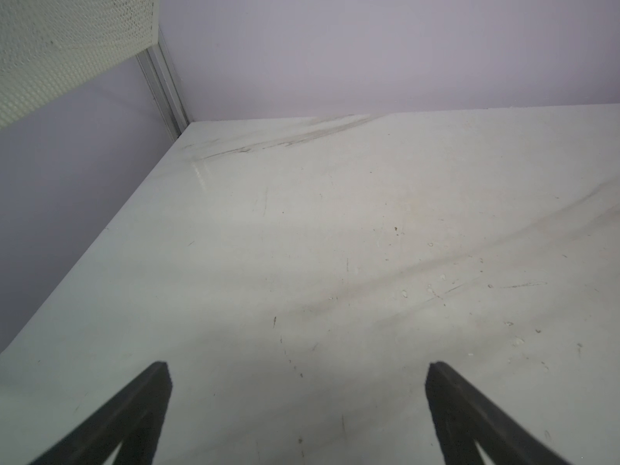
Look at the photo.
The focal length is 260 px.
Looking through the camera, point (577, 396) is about 15 cm away.
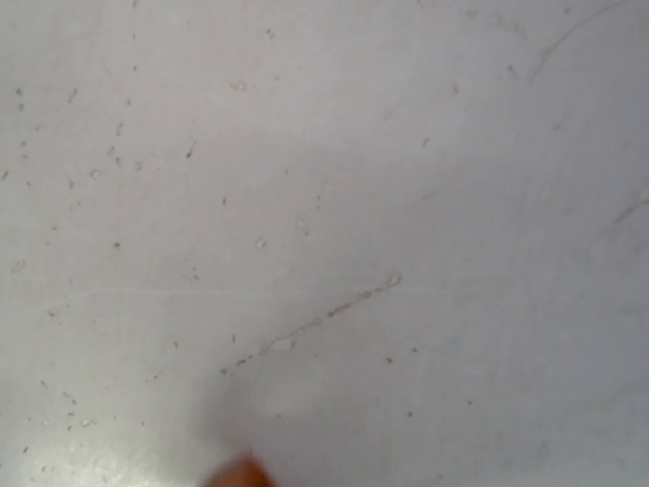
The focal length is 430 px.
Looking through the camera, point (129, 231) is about 11 cm away.
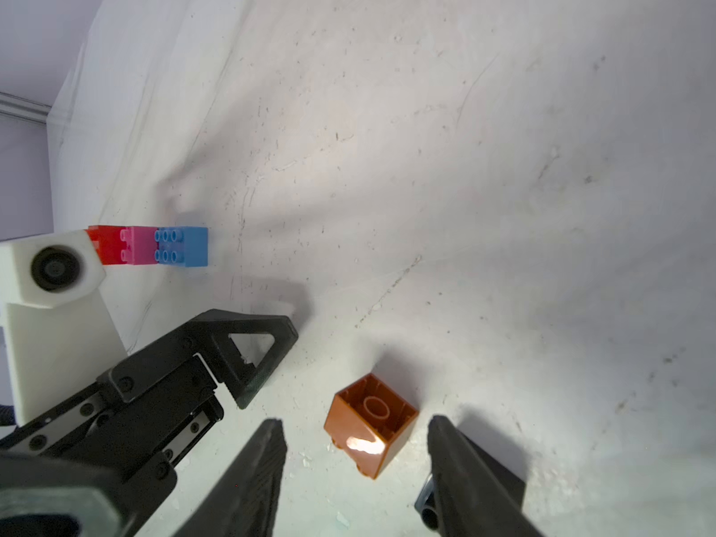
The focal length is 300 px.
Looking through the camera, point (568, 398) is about 12 cm away.
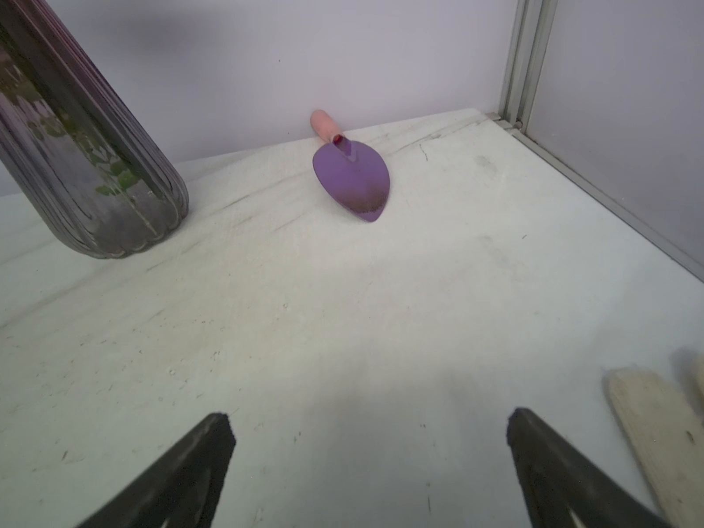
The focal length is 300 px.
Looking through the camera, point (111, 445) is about 16 cm away.
